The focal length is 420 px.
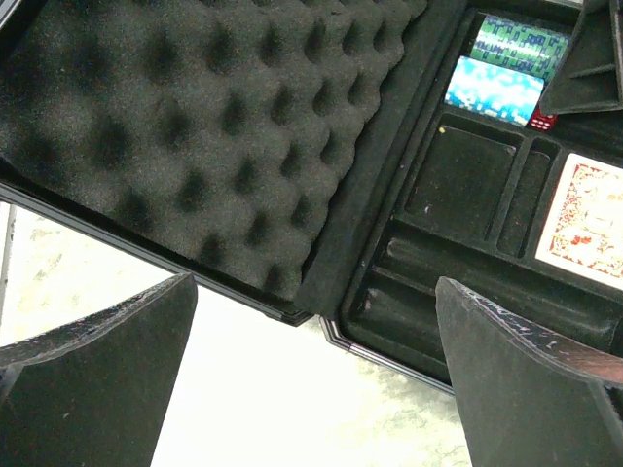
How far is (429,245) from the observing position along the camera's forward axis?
1.050 ft

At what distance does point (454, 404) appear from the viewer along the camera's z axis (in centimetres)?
30.1

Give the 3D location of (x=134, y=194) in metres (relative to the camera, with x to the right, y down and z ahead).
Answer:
(-0.087, -0.020, 0.212)

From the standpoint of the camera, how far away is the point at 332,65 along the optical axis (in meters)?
0.287

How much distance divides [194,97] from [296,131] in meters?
0.071

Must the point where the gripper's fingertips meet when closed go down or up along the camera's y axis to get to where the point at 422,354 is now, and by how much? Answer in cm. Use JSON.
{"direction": "down", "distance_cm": 6.4}

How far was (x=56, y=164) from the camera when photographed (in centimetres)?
18.6

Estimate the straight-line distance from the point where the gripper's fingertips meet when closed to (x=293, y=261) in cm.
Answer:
13.2

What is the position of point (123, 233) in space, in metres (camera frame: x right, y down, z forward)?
(-0.093, 0.000, 0.213)

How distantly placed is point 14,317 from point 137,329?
353 mm

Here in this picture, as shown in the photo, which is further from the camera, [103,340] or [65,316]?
[65,316]

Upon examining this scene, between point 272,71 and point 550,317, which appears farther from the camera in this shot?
point 550,317

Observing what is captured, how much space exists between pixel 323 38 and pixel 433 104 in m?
0.105

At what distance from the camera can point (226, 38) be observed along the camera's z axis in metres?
0.234

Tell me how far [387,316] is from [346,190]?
0.100m

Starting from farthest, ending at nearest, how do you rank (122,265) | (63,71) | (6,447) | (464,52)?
(122,265) > (464,52) > (63,71) > (6,447)

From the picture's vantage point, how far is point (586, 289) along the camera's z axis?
283mm

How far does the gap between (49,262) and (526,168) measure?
421mm

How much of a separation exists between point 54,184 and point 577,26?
12.03 inches

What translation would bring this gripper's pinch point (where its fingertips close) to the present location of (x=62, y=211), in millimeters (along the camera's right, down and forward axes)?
(-106, -28, 33)

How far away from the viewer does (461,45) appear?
13.32 inches

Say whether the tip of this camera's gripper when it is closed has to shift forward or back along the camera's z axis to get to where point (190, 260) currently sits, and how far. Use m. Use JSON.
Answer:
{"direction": "forward", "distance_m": 0.089}

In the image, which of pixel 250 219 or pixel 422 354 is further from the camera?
pixel 422 354

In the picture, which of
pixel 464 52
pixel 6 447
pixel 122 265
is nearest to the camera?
pixel 6 447

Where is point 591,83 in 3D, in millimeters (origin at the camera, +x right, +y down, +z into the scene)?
(183, -98, 264)

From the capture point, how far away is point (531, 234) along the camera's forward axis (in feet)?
0.994

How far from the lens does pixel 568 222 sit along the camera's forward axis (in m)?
0.299
